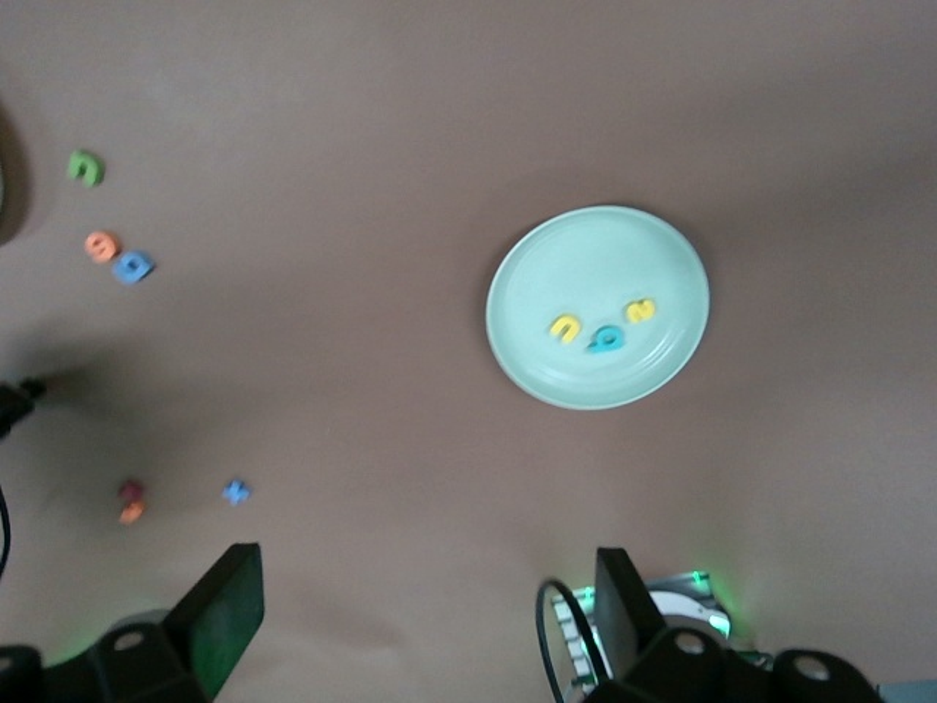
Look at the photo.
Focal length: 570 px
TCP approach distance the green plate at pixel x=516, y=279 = 37.0 cm
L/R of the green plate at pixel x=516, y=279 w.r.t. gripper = right
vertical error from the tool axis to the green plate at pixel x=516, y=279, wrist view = 8.6 cm up
